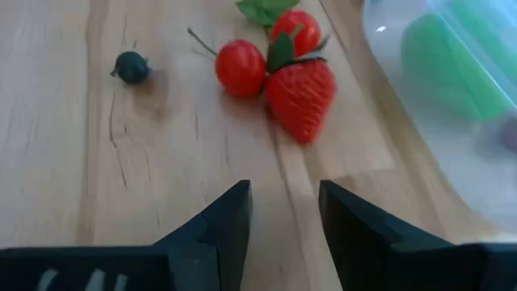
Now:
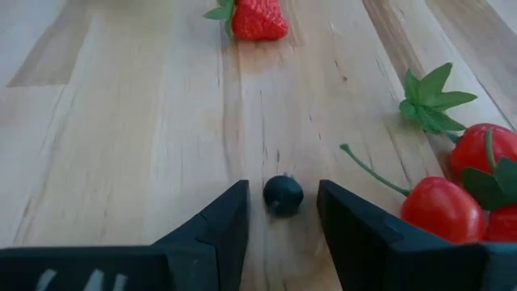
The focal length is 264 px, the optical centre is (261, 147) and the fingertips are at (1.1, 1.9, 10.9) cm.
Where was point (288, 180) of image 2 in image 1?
[137, 56]
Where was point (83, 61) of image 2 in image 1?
out of view
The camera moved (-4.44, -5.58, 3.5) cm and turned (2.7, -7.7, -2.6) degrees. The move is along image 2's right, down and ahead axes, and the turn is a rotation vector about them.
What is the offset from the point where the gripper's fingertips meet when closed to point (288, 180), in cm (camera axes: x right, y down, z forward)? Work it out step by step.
Same point in image 1: (137, 56)
Lens distortion: small
Corrected for the turn = (137, 56) rotated by (-2.7, 7.7, 2.6) degrees = (183, 69)
Disparity in y = 69 - 180 = -111 px
Pixels from centre = 69 - 147 = -78 px
Depth = (focal length * move down - pixels from centre * move ahead) / disparity = (264 * (-5.58) - (-78) * 3.5) / (-111) = (-1473.12 - (-273)) / (-111) = -1200.12 / (-111) = 10.8 cm
Right of the camera = (x - centre x) * depth / focal length = (288 - 261) * 10.8 / 264 = 1.1 cm
Down from the camera = (y - centre y) * depth / focal length = (180 - 147) * 10.8 / 264 = 1.4 cm
From the fingertips = (right, down, depth) - fingertips = (1.1, 1.4, 10.8) - (1.1, 1.9, 10.9) = (0.0, -0.5, -0.1) cm
Between the fingers? yes
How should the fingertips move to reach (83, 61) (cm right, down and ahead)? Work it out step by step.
Same point in image 1: out of view, so can't triangulate
Estimated depth: about 14.8 cm
Right of the camera = (x - centre x) * depth / focal length = (83 - 261) * 14.8 / 264 = -10.0 cm
Down from the camera = (y - centre y) * depth / focal length = (61 - 147) * 14.8 / 264 = -4.8 cm
From the fingertips = (right, down, depth) - fingertips = (-10.0, -4.8, 14.8) - (1.1, 1.9, 10.9) = (-11.1, -6.7, 3.9) cm
Between the fingers? no
